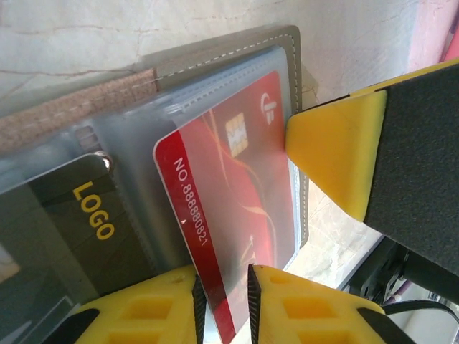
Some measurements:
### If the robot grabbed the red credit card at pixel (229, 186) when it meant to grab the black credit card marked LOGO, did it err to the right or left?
right

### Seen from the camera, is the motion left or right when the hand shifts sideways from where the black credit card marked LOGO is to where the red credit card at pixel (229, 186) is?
right

